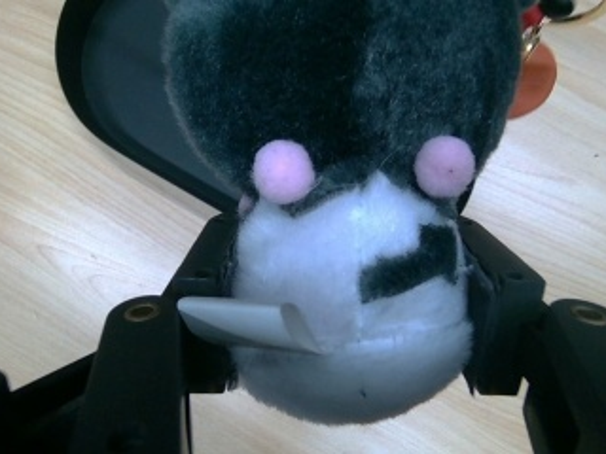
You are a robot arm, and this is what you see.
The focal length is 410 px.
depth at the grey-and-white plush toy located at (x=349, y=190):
6.6 cm
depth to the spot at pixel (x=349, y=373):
6.5 cm
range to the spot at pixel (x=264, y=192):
6.6 cm
